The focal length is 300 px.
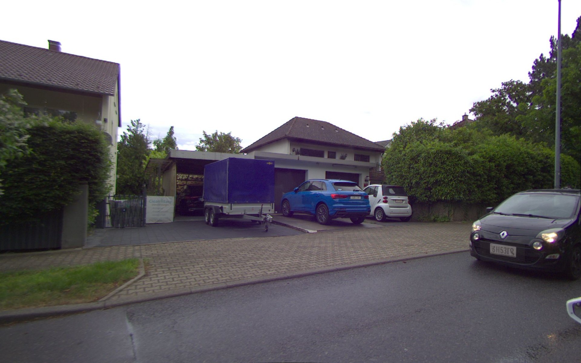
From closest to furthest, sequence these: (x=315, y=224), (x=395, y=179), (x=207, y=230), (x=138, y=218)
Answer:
(x=207, y=230) → (x=315, y=224) → (x=138, y=218) → (x=395, y=179)

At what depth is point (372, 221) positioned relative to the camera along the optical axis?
11007 millimetres

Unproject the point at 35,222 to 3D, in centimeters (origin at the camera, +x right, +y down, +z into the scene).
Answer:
(-520, 75, 602)

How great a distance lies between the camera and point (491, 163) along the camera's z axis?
12.8m

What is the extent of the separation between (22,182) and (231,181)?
484 cm

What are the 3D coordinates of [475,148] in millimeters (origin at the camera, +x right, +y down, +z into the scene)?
(8225, -1495, 13392)

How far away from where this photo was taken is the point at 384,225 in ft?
32.8

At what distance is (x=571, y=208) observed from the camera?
6582mm

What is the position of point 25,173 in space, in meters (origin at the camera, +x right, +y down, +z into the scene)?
(-5.16, -0.19, 5.76)

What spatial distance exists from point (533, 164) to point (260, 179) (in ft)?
46.8

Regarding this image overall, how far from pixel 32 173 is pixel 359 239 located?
7153 millimetres

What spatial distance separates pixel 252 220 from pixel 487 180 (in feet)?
34.3

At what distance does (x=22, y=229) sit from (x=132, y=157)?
122ft

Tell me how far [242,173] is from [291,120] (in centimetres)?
2018

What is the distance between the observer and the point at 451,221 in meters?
11.5

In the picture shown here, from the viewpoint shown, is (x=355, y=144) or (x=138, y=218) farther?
(x=355, y=144)

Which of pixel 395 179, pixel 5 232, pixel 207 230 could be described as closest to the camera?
pixel 5 232

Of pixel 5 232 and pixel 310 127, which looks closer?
pixel 5 232

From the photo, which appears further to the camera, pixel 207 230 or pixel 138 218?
pixel 138 218

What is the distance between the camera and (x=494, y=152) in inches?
512

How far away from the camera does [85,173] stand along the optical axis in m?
6.43

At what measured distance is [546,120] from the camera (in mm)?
13184

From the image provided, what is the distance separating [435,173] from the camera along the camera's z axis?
40.9 feet
